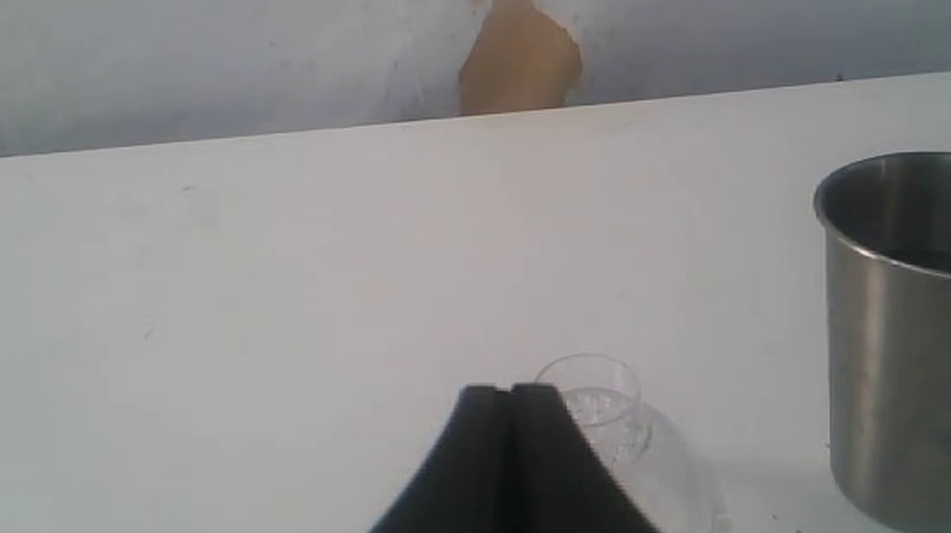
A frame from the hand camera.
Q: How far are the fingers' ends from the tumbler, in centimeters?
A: 21.0
